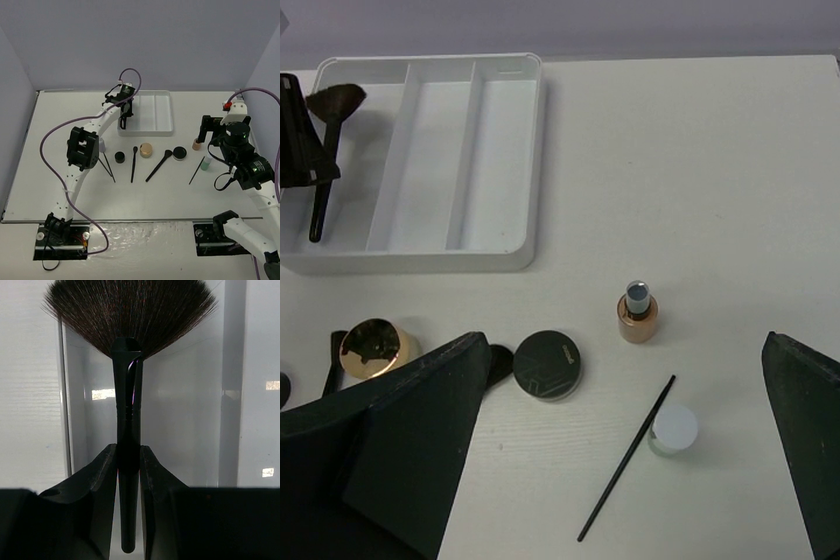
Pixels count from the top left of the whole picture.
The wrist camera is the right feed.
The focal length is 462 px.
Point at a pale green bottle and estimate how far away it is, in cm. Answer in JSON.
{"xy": [673, 430], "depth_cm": 30.8}
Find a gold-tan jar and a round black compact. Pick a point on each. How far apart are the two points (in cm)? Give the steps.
Gold-tan jar: pixel (373, 346), depth ≈ 40.8 cm
Round black compact: pixel (546, 364), depth ≈ 41.9 cm
Gap across the image ≈ 15.4 cm
Depth gap = 41.9 - 40.8 = 1.1 cm
Distance = √(gap across the image² + depth gap²) = √(15.4² + 1.1²) = 15.4 cm
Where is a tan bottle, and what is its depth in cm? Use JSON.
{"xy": [637, 315], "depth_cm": 39.3}
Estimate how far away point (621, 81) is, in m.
0.585
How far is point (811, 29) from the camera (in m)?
0.606
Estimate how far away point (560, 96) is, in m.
0.576
